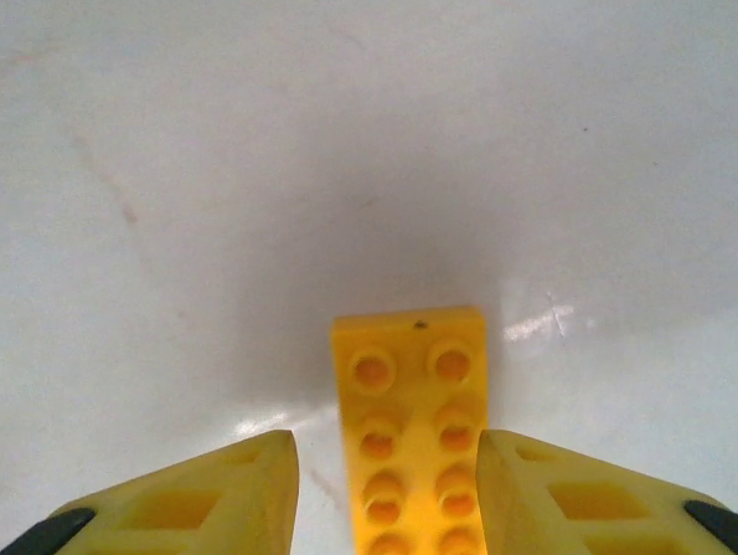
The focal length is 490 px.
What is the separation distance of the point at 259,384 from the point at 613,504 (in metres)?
0.073

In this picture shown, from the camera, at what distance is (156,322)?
107mm

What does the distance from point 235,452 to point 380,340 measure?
0.033 meters

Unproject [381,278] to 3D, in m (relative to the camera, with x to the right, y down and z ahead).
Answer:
(0.003, 0.000, 0.105)

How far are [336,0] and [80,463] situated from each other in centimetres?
11.7

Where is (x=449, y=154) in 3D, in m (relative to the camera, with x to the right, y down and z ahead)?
(0.016, -0.025, 0.099)

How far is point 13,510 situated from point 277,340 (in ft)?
0.258

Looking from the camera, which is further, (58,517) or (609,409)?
(609,409)

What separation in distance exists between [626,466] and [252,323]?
9.6cm

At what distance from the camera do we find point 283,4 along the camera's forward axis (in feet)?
0.301

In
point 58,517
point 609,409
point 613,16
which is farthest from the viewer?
point 609,409

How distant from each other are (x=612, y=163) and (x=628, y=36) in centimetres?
2.4

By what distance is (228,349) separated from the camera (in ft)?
0.357

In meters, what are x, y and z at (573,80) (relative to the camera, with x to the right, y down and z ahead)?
(0.041, -0.039, 0.095)

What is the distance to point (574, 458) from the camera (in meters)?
0.077

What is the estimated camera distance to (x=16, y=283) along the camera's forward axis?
0.344 ft

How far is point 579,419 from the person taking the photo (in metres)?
0.114

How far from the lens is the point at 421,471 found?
0.103m

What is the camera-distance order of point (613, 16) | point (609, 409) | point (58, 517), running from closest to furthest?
point (58, 517)
point (613, 16)
point (609, 409)

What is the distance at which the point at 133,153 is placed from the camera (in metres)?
0.098

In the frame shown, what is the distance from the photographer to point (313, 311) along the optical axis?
107mm

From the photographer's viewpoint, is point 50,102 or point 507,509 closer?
point 507,509
